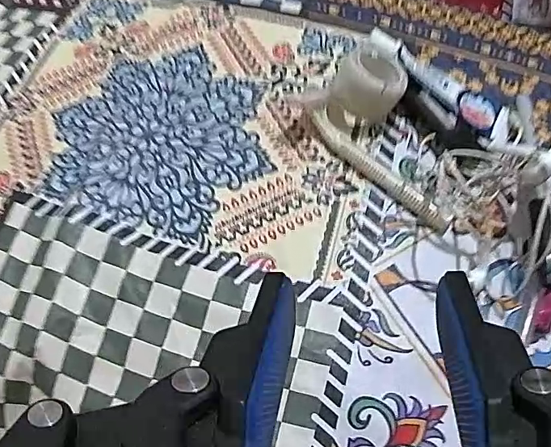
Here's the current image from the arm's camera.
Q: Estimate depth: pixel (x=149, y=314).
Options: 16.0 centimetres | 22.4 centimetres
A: 22.4 centimetres
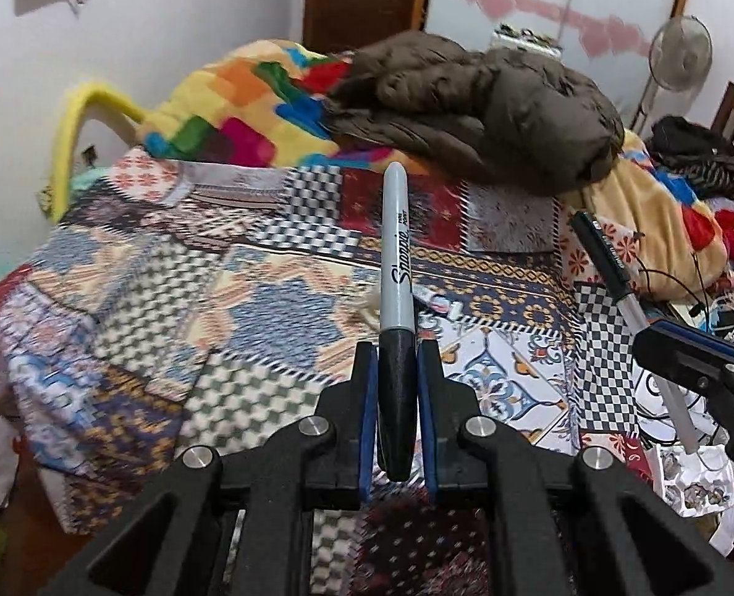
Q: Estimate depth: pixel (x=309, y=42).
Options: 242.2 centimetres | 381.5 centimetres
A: 242.2 centimetres
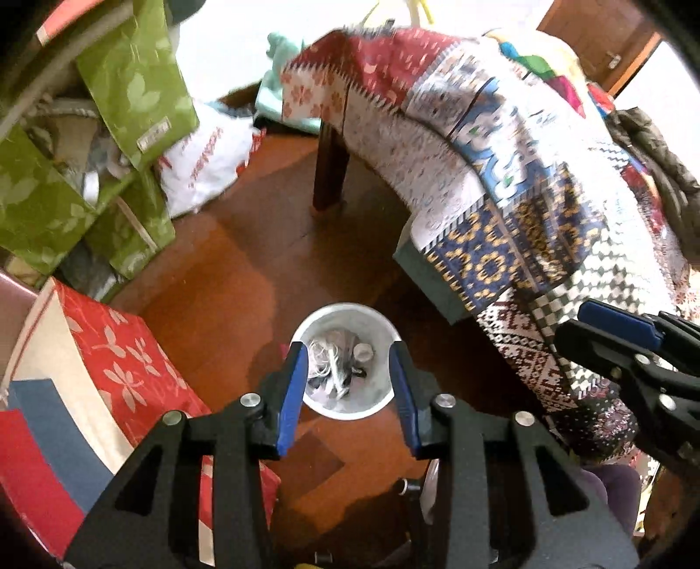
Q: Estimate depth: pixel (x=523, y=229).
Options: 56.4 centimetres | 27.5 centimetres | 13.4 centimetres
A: 27.5 centimetres
